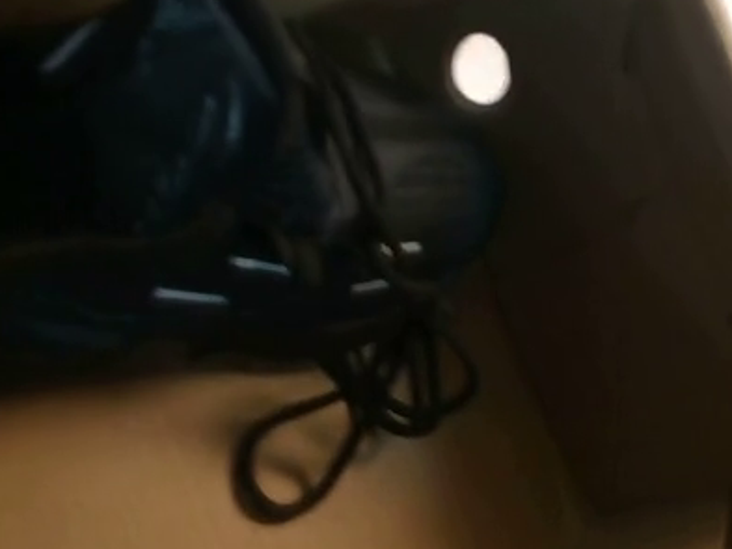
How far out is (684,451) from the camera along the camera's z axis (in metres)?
0.389

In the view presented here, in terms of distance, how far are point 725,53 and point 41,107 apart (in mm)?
209

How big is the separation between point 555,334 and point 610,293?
0.029 m

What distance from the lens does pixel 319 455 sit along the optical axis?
13.40 inches

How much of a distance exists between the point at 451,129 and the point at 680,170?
0.077 meters

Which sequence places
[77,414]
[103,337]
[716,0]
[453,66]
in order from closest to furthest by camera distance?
[103,337] < [77,414] < [716,0] < [453,66]

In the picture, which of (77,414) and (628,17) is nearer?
(77,414)

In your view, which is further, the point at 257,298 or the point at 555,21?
the point at 555,21

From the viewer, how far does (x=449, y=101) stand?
42.5cm

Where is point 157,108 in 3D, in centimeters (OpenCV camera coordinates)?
(-4.7, -3.7, 26.1)

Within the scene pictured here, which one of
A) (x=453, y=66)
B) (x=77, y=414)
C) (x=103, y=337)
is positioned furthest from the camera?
(x=453, y=66)

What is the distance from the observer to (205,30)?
0.257 meters

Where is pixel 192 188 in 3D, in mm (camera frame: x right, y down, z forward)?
(-39, -19, 262)

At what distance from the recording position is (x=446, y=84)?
42.7 cm

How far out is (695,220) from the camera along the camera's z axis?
14.57 inches

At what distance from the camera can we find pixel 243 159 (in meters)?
0.251

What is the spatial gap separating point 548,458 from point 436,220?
0.122 meters

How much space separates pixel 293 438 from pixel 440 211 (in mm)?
82

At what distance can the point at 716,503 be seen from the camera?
38.2cm

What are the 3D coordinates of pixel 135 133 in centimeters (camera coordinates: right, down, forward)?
(-5.2, -3.2, 26.2)

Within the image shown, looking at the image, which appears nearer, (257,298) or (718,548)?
(257,298)

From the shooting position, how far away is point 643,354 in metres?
0.393

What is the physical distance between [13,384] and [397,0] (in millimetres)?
197
